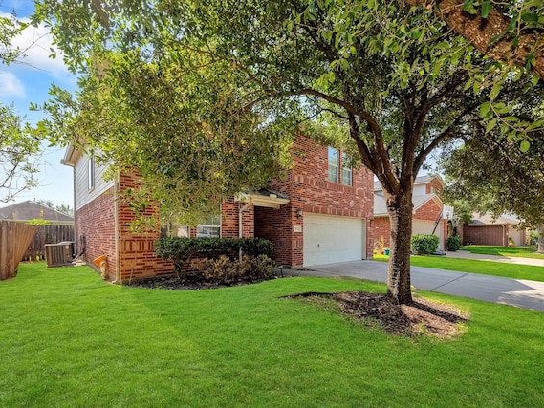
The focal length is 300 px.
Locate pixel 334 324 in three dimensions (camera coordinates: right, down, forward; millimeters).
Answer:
(1001, 1955, 4952)

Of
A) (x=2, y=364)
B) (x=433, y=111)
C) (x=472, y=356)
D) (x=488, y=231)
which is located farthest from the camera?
(x=488, y=231)

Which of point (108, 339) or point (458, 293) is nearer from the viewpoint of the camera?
point (108, 339)

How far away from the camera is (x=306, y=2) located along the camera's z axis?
3.88 metres

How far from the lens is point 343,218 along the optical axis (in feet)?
46.1

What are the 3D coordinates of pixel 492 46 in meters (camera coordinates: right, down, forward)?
(1.51, -1.08, 2.13)

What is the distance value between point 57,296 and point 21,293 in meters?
1.06

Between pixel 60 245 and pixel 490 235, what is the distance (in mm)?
36012

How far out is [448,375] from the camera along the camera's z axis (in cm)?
350

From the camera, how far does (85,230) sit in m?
13.0

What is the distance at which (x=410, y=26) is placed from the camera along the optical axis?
10.2ft

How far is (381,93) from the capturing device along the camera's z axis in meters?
4.38

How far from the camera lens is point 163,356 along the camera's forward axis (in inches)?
143

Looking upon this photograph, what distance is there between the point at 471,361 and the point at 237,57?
516cm

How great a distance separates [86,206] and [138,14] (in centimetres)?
1188

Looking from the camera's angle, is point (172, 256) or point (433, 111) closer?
point (433, 111)

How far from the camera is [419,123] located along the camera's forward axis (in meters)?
5.69

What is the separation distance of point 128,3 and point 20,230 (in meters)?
9.22

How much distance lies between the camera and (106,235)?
9.23 m

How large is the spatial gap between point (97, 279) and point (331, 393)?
7878mm

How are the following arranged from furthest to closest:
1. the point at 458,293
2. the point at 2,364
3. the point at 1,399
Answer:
the point at 458,293 > the point at 2,364 > the point at 1,399

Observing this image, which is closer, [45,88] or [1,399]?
[1,399]

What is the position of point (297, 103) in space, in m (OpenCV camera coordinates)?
(0.49, -1.93, 5.84)
